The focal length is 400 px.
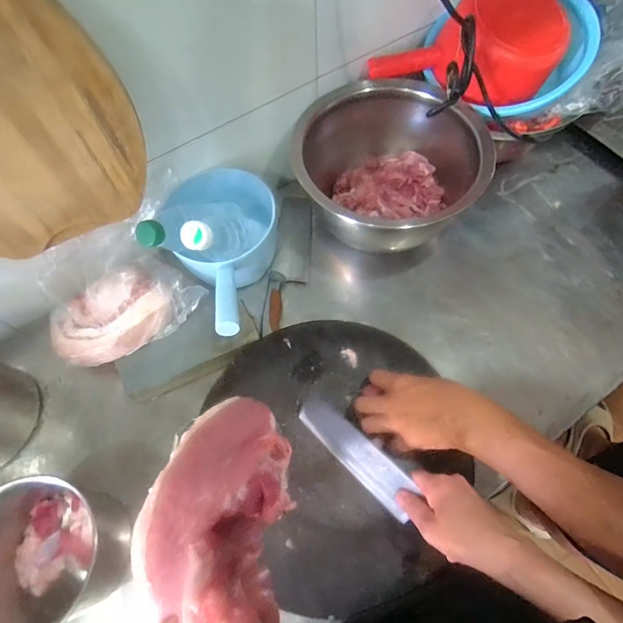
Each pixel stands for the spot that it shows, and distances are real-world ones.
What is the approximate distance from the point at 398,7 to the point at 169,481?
0.694 meters

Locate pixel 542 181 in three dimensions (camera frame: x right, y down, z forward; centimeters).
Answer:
(43.2, -24.3, 74.7)

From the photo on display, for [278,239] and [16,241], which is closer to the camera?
[16,241]

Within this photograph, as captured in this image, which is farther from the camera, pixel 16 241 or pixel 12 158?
pixel 16 241

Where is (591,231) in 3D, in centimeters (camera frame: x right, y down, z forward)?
(48.0, -13.7, 68.5)

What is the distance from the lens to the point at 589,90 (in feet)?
2.036

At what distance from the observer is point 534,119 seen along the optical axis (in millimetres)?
641

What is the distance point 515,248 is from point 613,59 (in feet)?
0.960

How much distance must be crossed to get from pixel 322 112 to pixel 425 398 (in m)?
0.416

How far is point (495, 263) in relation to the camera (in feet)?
2.216

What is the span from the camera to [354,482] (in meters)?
0.486

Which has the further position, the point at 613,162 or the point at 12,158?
the point at 613,162

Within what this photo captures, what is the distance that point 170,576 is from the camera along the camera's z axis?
0.933 ft

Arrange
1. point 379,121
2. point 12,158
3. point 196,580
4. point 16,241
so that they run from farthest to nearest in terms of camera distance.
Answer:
point 379,121 > point 16,241 > point 12,158 > point 196,580

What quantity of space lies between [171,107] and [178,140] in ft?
0.136

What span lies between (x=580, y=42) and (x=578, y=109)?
0.315 ft

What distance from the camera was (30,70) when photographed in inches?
13.21

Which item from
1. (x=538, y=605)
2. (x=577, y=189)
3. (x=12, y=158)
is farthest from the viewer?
(x=577, y=189)

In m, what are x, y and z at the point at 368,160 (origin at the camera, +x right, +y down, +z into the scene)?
(0.096, -0.255, 0.676)

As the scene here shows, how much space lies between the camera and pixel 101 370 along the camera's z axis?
1.978 ft

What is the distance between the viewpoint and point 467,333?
60.3 cm

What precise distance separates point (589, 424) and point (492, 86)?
3.581ft

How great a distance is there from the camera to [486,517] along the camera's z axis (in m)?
0.367
